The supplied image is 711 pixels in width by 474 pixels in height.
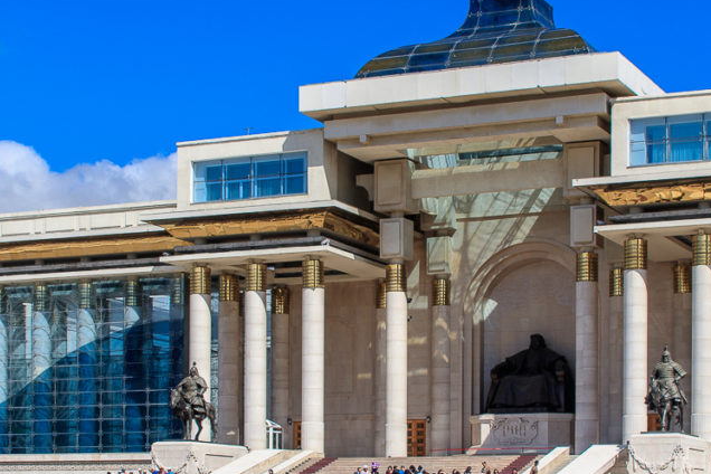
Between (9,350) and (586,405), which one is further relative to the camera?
(9,350)

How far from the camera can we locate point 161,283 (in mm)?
64915

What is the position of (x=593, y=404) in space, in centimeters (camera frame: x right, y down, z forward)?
(792, 557, 5640)

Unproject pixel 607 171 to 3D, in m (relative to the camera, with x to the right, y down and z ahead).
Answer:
(8.60, -2.23, 57.75)

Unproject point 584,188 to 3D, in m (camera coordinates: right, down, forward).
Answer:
(7.45, -1.59, 55.21)

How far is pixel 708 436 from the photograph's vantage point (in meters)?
52.6

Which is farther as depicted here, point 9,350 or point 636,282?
point 9,350

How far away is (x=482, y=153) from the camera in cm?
6247

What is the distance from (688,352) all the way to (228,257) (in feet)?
53.7

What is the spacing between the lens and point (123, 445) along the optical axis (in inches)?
2568

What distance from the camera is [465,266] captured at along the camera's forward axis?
63981 millimetres

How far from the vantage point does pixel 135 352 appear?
65420mm

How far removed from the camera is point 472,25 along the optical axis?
6326cm

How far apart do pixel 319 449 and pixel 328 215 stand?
8.16 m

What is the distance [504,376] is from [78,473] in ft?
51.8

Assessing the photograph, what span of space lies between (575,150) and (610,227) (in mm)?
4542

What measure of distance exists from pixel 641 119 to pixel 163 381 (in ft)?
70.5

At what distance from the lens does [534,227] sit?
207 ft

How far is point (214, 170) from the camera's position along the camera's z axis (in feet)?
201

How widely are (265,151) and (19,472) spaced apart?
49.0ft
